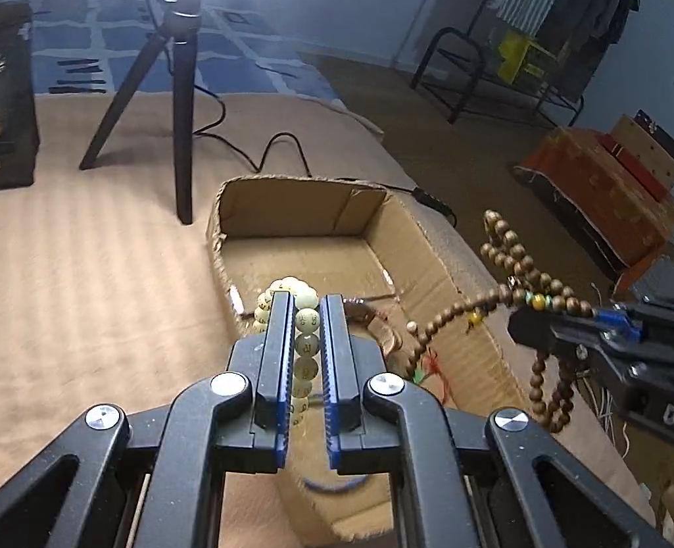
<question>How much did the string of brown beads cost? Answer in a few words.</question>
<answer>Can't tell from the photo</answer>
<question>In this picture, how far from the camera is the spot at x=482, y=204? Give it in centimeters. Answer in JSON.</question>
<answer>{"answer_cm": 132.9}</answer>
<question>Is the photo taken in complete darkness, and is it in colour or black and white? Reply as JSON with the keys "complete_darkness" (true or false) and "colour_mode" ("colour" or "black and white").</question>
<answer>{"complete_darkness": false, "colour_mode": "colour"}</answer>
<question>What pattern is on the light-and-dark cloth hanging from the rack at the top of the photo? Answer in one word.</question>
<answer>Stripes</answer>
